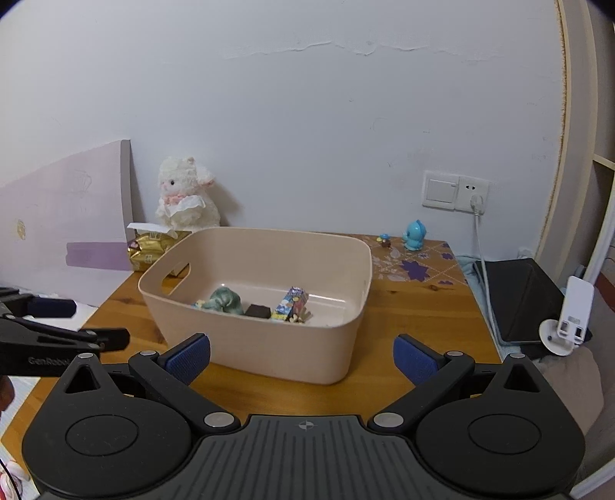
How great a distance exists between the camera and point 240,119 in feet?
1.95

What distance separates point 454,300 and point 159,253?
23.57 inches

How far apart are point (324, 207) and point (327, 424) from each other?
2.166 feet

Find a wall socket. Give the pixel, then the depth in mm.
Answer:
(456, 190), 609 mm

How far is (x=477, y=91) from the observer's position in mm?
472

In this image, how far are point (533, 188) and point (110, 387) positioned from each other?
33.63 inches

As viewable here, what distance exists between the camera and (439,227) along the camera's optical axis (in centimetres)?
66.9

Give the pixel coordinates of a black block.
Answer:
(258, 310)

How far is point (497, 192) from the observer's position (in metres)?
0.59

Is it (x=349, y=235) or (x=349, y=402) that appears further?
(x=349, y=235)

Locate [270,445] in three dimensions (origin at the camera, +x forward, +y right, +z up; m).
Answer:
(0.049, -0.007, -0.035)

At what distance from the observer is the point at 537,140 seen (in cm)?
49.1

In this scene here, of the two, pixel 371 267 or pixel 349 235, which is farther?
pixel 349 235

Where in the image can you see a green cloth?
(227, 301)

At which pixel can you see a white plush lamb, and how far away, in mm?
(185,196), 606 mm

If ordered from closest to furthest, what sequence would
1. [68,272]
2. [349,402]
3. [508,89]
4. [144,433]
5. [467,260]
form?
[144,433]
[349,402]
[508,89]
[467,260]
[68,272]

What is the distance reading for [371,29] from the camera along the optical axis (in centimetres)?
44.2

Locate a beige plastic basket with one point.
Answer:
(269, 346)

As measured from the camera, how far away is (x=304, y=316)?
1.471 ft

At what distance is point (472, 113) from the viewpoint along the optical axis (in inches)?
19.85

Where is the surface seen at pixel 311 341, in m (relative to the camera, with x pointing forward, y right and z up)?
(0.283, 0.004, -0.072)

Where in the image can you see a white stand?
(569, 319)

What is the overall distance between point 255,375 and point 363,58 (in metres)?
0.64
